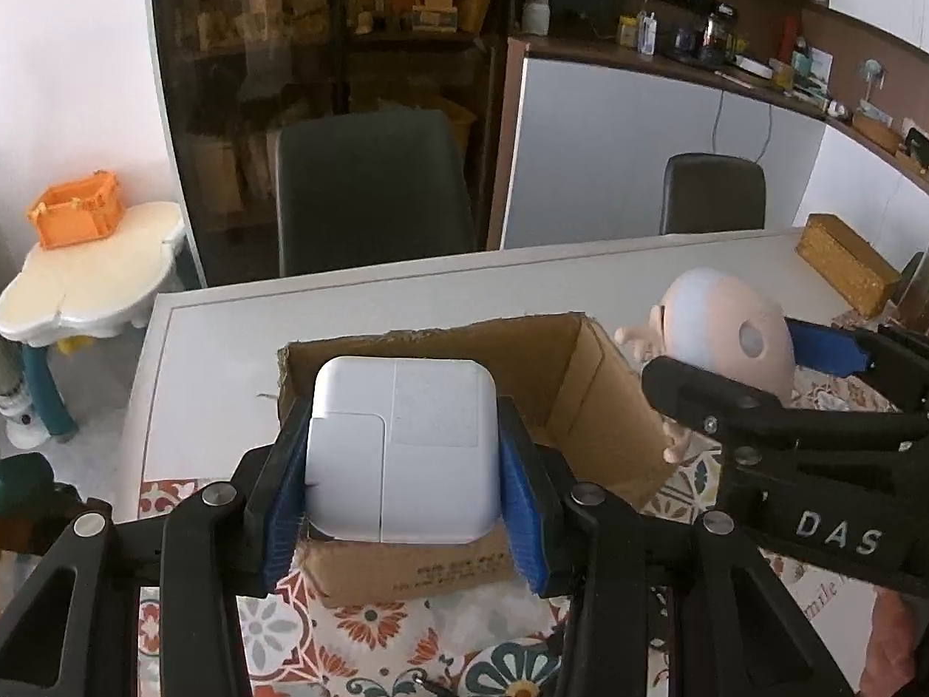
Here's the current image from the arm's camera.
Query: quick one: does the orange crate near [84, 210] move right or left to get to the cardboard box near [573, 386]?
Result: Right.
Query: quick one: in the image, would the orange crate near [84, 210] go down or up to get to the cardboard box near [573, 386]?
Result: Down.
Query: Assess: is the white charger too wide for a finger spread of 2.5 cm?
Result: Yes.
